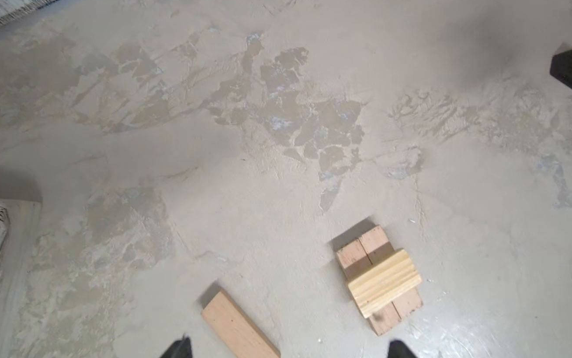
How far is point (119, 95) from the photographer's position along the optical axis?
316mm

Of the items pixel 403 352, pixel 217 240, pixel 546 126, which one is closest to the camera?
pixel 403 352

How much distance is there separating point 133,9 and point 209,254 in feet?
0.91

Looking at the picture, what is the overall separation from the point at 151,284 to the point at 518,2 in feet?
1.66

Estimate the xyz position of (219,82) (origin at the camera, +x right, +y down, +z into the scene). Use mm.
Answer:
(-74, -100, 320)

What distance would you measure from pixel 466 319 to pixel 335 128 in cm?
21.0

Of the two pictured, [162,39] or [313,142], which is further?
[162,39]

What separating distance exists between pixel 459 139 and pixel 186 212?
0.958 feet

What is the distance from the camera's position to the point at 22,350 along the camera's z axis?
0.896ft

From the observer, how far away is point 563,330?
278mm

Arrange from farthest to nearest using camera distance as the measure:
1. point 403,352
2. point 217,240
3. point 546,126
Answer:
point 546,126
point 217,240
point 403,352

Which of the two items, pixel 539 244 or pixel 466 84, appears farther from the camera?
pixel 466 84

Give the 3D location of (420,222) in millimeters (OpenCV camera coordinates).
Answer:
(134, 40, 295)

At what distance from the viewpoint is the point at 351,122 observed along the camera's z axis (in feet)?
1.03

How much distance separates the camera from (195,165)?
30.3 centimetres

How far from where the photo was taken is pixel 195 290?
28.2 cm

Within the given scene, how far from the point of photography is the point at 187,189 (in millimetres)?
299

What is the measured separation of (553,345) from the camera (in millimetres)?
276

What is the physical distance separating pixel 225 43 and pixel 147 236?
0.21 meters

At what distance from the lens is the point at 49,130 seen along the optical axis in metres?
0.31

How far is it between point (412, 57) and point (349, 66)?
2.93 inches

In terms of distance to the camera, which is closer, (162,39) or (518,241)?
(518,241)

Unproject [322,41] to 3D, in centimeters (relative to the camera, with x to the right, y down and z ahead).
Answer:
(4.2, -14.9, 32.9)
